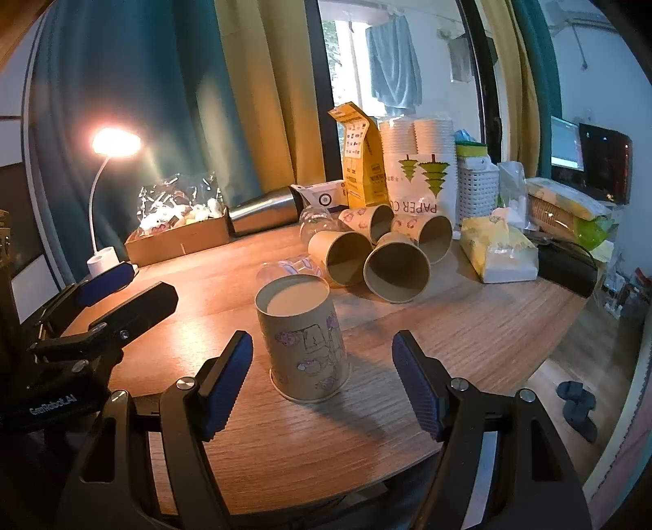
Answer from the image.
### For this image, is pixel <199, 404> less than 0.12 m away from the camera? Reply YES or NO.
YES

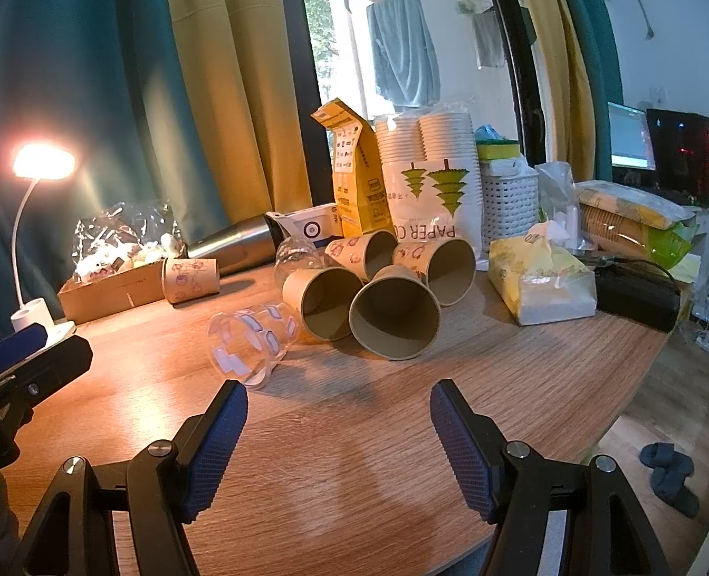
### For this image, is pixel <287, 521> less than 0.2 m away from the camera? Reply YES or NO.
YES

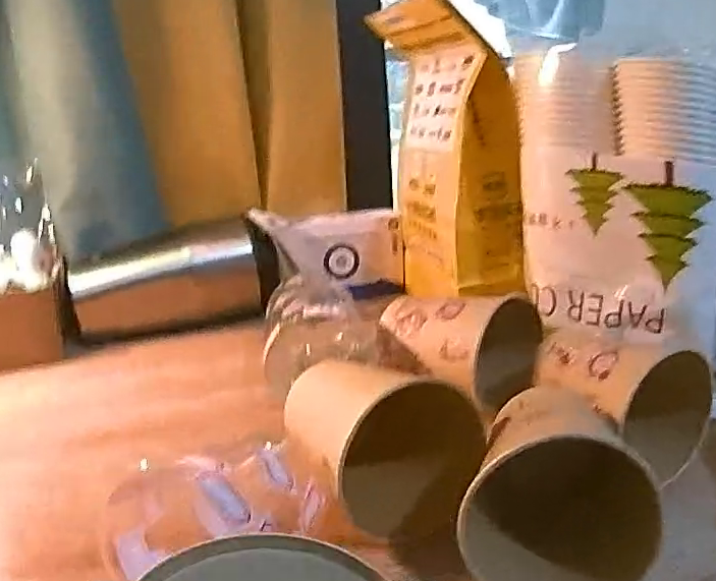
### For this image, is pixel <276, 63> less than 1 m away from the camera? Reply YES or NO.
YES

